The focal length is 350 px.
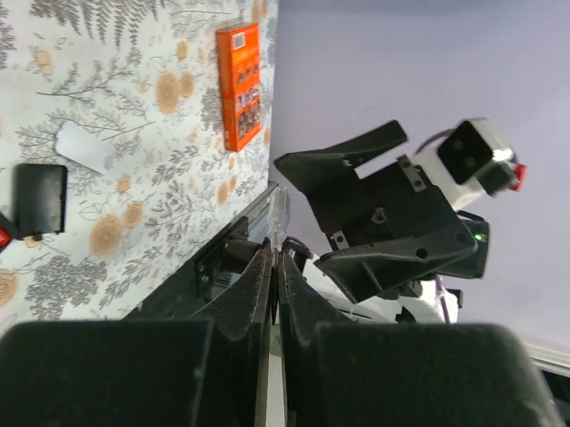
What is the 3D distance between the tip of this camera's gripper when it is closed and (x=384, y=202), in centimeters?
16.7

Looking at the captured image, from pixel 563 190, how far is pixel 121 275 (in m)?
0.80

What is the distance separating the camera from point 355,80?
0.71m

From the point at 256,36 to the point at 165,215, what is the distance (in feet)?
1.02

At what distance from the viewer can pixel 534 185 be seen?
0.69 metres

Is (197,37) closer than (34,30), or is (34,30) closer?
(34,30)

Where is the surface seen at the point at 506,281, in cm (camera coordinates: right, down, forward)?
(52.6, 14.9, 79.6)

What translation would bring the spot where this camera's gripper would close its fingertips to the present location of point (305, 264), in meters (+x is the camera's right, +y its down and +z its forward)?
(0.045, 0.060, 0.421)

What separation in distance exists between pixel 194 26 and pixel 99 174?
0.22 m

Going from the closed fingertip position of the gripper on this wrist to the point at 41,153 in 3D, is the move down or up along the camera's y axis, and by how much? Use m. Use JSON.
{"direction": "up", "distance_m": 0.066}

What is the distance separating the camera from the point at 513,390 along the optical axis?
3.0cm

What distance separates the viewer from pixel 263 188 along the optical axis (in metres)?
0.78

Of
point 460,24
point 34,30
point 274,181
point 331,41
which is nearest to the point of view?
point 34,30

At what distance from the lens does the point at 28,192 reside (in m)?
0.25

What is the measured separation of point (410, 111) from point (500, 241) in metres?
0.35

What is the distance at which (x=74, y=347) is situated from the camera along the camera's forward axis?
32 millimetres

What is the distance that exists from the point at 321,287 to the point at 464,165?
0.34 metres

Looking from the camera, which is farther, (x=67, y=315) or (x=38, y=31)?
(x=67, y=315)

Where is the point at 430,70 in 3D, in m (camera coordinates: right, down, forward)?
(0.293, -0.281, 0.665)

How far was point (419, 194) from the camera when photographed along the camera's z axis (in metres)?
0.28

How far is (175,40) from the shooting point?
386mm

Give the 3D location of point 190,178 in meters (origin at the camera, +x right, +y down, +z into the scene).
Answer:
(-0.119, -0.052, 0.475)

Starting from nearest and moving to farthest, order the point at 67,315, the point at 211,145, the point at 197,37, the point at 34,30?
the point at 34,30, the point at 67,315, the point at 197,37, the point at 211,145

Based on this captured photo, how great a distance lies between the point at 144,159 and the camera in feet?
1.24

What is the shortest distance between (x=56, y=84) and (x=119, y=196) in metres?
0.12

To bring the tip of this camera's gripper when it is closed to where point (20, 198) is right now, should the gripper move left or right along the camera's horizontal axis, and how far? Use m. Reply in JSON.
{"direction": "left", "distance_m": 0.183}

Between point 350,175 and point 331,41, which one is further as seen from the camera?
point 331,41
